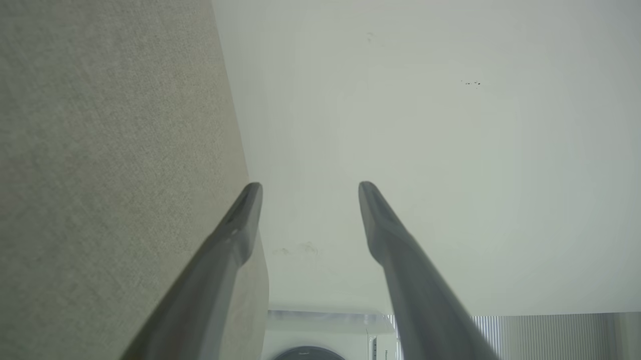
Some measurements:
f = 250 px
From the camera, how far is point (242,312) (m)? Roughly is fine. It's roughly 0.37m from the lens.
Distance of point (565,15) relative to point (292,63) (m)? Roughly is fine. roughly 0.57m
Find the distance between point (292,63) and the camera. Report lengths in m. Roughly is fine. Around 0.55m.
